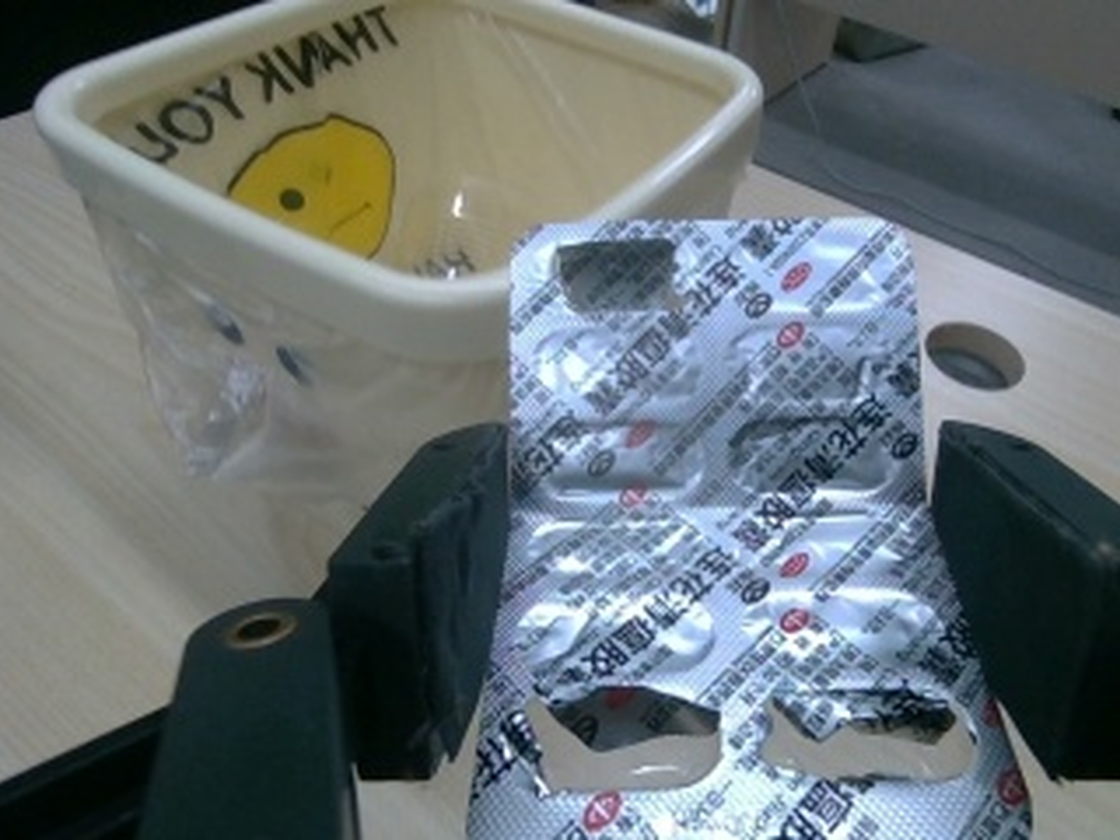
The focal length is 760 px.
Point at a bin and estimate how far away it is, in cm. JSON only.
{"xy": [400, 323], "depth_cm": 15.6}
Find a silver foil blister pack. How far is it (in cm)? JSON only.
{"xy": [715, 404], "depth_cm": 8.8}
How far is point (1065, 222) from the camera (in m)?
1.64
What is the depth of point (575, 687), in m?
0.08
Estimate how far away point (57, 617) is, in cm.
25.6
